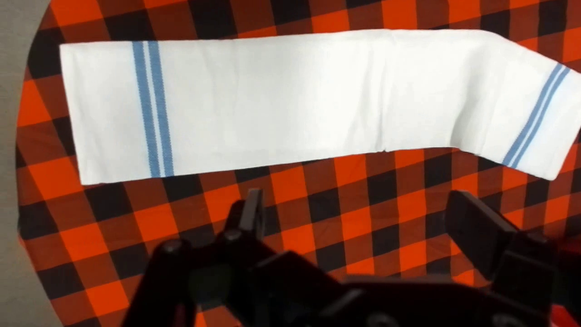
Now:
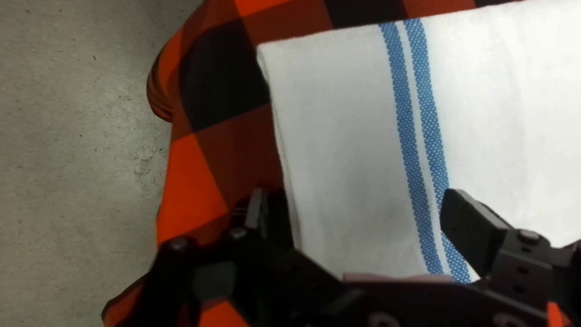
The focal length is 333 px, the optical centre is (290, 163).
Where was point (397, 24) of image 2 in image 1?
[143, 44]
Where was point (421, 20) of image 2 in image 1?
[158, 42]
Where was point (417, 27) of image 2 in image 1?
[155, 48]
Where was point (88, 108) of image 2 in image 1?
hidden
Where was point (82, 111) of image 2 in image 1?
hidden
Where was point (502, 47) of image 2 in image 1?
[210, 62]
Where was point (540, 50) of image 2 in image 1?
[235, 67]
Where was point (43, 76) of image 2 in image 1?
out of view
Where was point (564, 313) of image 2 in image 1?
on the gripper
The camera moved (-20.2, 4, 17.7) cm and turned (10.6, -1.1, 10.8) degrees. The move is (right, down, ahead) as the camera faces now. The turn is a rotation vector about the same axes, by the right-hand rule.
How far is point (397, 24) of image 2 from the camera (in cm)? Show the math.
Same point in image 1: (143, 44)
Lens distortion: small
Without the rotation = (143, 44) rotated by (-10.6, 1.1, -10.8) degrees = (143, 137)
Shift in x = 143 - 397 = -254 px
Pixels from centre = 143 - 290 = -147 px
Depth = (focal length * move right - pixels from centre * move ahead) / shift = (333 * (-20.2) - (-147) * 17.7) / (-254) = (-6726.6 - (-2601.9)) / (-254) = -4124.7 / (-254) = 16.2 cm
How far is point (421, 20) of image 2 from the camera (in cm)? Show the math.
Same point in image 1: (158, 42)
Lens distortion: small
Without the rotation = (158, 42) rotated by (-10.6, 1.1, -10.8) degrees = (157, 133)
Shift in x = 157 - 421 = -264 px
Pixels from centre = 157 - 290 = -133 px
Depth = (focal length * move right - pixels from centre * move ahead) / shift = (333 * (-20.2) - (-133) * 17.7) / (-264) = (-6726.6 - (-2354.1)) / (-264) = -4372.5 / (-264) = 16.6 cm
